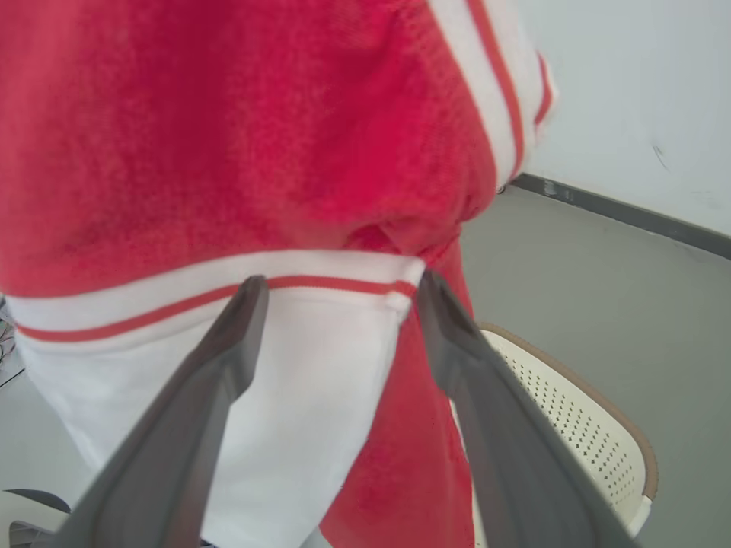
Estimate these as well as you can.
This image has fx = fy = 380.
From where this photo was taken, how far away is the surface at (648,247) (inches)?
I'd say 33.9 in.

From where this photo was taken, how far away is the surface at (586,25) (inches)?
I'd say 28.1 in.

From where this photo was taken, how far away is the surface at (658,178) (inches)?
I'd say 29.3 in.

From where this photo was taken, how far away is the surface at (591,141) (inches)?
I'd say 32.2 in.

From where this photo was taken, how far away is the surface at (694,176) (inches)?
I'd say 27.4 in.

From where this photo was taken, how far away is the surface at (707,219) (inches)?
I'd say 27.5 in.

